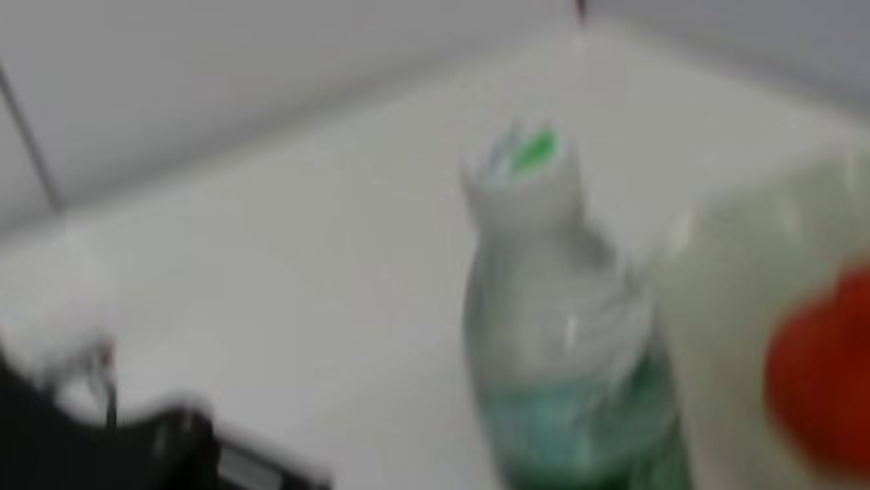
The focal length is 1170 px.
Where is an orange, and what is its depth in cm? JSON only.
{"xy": [859, 374], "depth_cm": 39.2}
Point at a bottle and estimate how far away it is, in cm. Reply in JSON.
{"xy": [575, 442], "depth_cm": 33.8}
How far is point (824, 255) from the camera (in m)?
0.489
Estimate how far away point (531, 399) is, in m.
0.336
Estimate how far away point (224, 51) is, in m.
0.815
